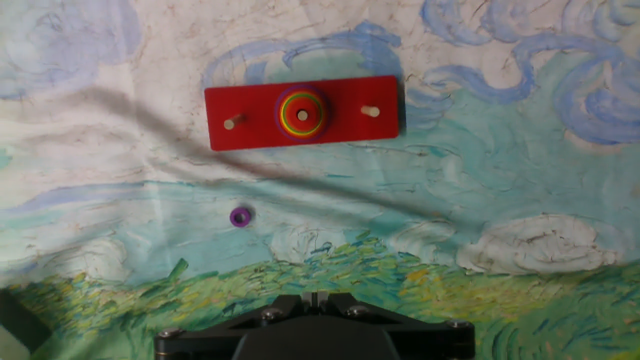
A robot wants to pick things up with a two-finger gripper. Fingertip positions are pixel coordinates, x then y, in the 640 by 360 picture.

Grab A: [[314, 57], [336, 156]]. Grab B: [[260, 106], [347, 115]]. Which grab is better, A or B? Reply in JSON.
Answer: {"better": "B", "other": "slips"}

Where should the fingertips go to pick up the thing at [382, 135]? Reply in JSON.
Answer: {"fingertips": [[299, 78], [305, 149]]}

